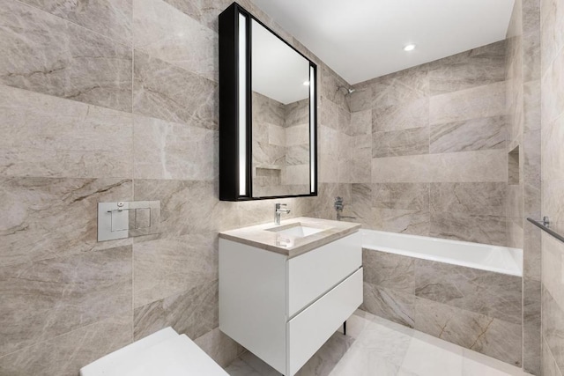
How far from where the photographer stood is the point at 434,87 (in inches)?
94.9

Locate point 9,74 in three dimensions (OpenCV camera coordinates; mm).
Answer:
(-936, -390, 792)

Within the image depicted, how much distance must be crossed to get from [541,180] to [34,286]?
2.59 m

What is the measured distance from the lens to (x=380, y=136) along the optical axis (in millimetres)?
2770

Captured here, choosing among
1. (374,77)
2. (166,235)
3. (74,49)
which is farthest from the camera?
(374,77)

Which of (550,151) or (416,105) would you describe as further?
(416,105)

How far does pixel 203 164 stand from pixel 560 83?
6.12ft

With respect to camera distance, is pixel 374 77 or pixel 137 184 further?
pixel 374 77

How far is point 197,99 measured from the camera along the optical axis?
133 centimetres

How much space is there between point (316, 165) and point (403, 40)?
4.48ft

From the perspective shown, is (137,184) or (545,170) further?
(545,170)

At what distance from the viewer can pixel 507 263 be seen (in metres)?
1.78

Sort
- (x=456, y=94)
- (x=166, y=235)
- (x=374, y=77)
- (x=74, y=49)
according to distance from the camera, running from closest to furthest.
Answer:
(x=74, y=49)
(x=166, y=235)
(x=456, y=94)
(x=374, y=77)

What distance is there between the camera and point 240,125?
54.4 inches

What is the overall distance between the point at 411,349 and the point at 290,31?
267cm

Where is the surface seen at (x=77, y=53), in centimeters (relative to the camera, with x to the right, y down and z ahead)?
(-82, -54, 93)

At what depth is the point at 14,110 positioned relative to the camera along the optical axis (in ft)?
2.63

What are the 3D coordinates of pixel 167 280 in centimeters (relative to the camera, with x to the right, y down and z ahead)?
(-59, 48, 120)

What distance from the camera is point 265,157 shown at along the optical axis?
1.63m

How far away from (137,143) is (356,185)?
248 centimetres

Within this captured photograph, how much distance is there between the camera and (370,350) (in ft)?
5.44

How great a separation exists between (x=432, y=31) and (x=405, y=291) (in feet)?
7.27

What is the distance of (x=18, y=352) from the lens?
0.80 metres
